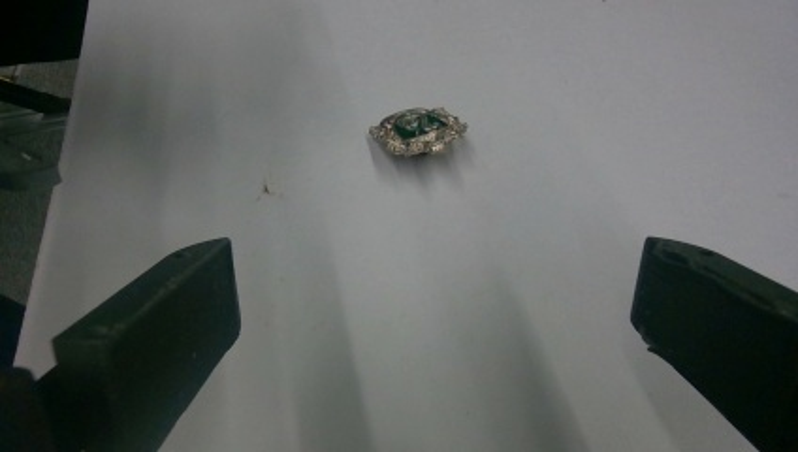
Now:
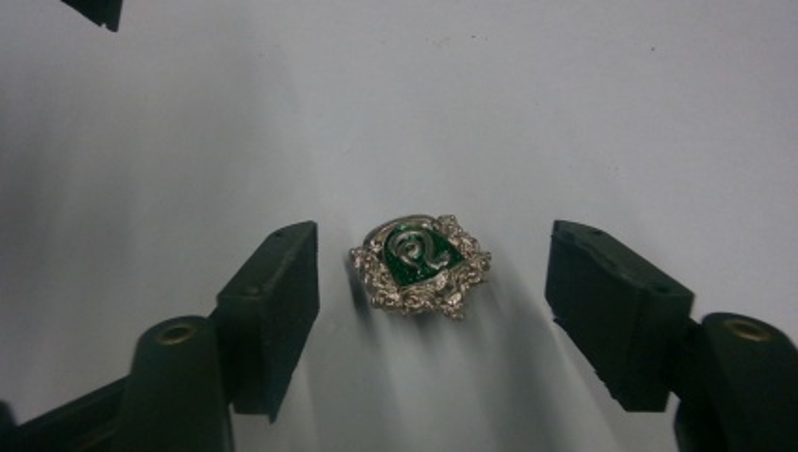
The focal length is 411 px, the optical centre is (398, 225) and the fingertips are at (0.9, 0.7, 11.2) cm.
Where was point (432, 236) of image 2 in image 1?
[427, 116]
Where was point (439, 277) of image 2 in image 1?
[430, 134]
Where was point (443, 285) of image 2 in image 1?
[433, 138]
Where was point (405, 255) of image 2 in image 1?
[408, 125]
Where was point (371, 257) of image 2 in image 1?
[385, 129]
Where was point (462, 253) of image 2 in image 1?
[447, 124]
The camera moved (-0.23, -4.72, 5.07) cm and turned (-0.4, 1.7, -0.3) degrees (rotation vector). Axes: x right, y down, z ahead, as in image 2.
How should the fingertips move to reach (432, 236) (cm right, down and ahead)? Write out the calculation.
In image 1: (427, 116)
Lens distortion: small
With the camera's turn undone = (427, 116) rotated by (0.4, -1.7, 0.3) degrees = (415, 113)
Disparity in y = 113 - 236 = -123 px
Pixels from centre = 113 - 225 = -112 px
Depth = (focal length * move down - pixels from centre * move ahead) / disparity = (411 * (-4.72) - (-112) * 5.07) / (-123) = (-1939.92 - (-567.84)) / (-123) = -1372.08 / (-123) = 11.2 cm
Right of the camera = (x - centre x) * depth / focal length = (432 - 398) * 11.2 / 411 = 0.9 cm
Down from the camera = (y - centre y) * depth / focal length = (236 - 225) * 11.2 / 411 = 0.3 cm
Offset = (right, down, depth) - fingertips = (0.9, 0.3, 11.2) - (0.9, 0.7, 11.2) = (0.0, -0.4, 0.0) cm
Is that point where the fingertips would close? yes
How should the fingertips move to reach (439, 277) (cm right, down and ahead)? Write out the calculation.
In image 1: (430, 134)
Lens distortion: small
With the camera's turn undone = (430, 134) rotated by (0.4, -1.7, 0.3) degrees = (418, 131)
Disparity in y = 131 - 277 = -146 px
Pixels from centre = 131 - 225 = -94 px
Depth = (focal length * move down - pixels from centre * move ahead) / disparity = (411 * (-4.72) - (-94) * 5.07) / (-146) = (-1939.92 - (-476.58)) / (-146) = -1463.34 / (-146) = 10.0 cm
Right of the camera = (x - centre x) * depth / focal length = (439 - 398) * 10.0 / 411 = 1.0 cm
Down from the camera = (y - centre y) * depth / focal length = (277 - 225) * 10.0 / 411 = 1.3 cm
Offset = (right, down, depth) - fingertips = (1.0, 1.3, 10.0) - (0.9, 0.7, 11.2) = (0.1, 0.6, -1.2) cm
Is that point where the fingertips would close? yes
